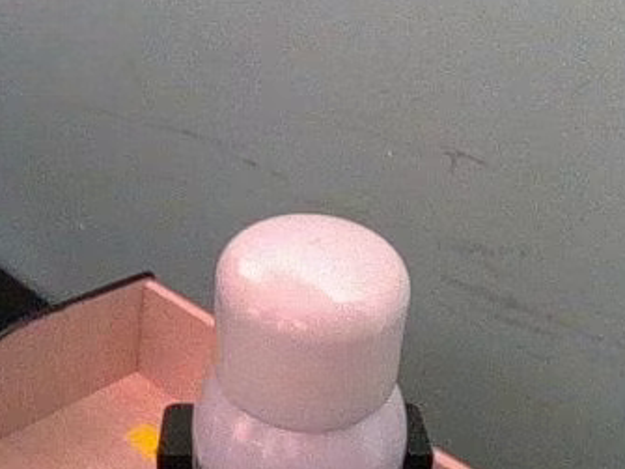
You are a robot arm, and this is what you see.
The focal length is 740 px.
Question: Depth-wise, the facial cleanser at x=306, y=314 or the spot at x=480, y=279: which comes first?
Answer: The facial cleanser at x=306, y=314

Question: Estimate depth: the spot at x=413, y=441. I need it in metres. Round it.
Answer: 0.15 m

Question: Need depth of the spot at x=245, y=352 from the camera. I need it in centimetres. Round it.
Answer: 12 cm

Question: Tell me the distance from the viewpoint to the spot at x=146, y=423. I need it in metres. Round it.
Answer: 0.35 m

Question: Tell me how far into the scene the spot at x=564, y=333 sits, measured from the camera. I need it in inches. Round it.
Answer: 13 in

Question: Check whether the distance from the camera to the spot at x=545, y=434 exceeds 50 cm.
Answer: No

